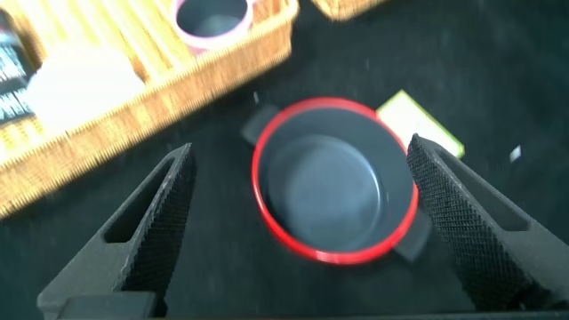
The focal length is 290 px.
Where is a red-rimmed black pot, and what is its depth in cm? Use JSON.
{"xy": [334, 188], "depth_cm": 31.2}
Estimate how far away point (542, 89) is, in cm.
38.2
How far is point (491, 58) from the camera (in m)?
0.398
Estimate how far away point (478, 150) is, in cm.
34.4
